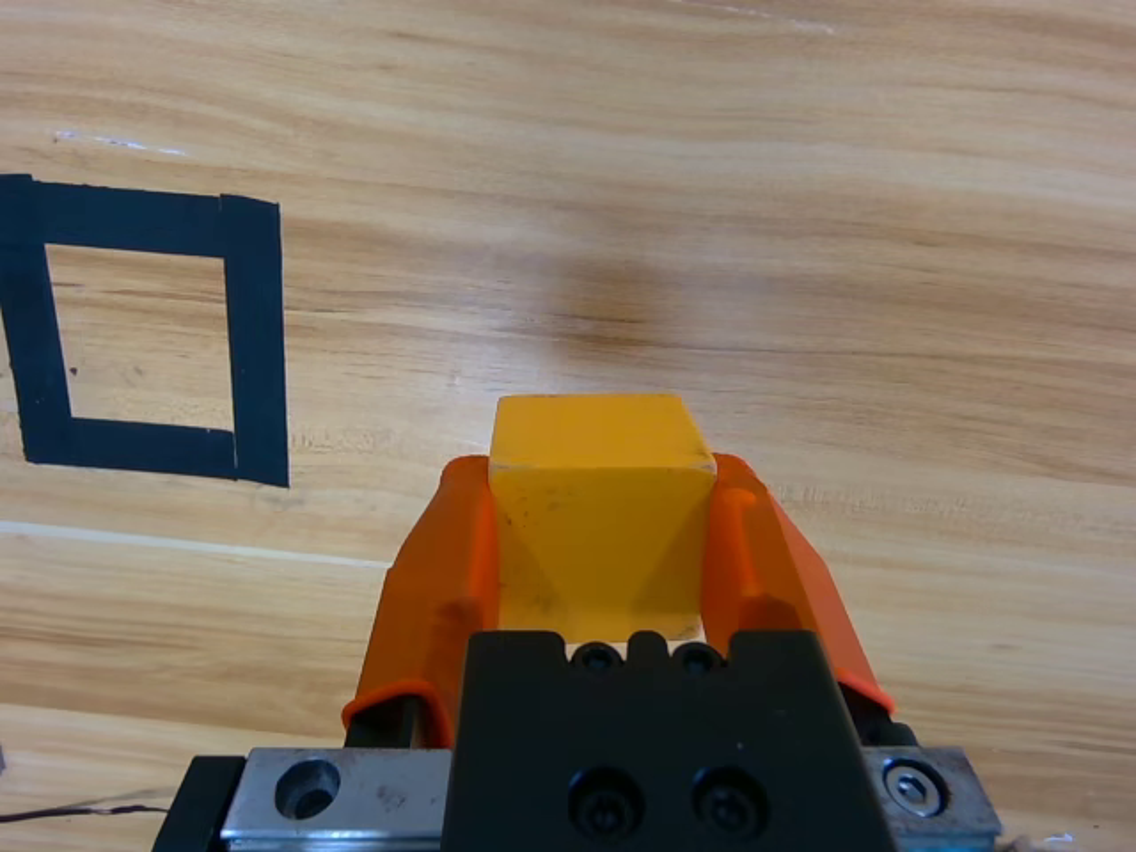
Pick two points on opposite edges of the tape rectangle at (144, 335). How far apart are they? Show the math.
Real size ≈ 10.0 cm
Edges: (144, 192), (144, 469)
Size in the image = 469 − 192 = 277 px
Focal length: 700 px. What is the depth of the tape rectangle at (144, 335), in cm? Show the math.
Distance = focal length × real size ÷ size in the image = 700 × 10.0 ÷ 277 = 25.3 cm
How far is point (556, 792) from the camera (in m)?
0.07
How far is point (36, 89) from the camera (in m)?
0.22
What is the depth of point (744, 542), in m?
0.11
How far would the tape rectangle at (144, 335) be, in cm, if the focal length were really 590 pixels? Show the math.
Distance = focal length × real size ÷ size in the image = 590 × 10.0 ÷ 277 = 21.3 cm
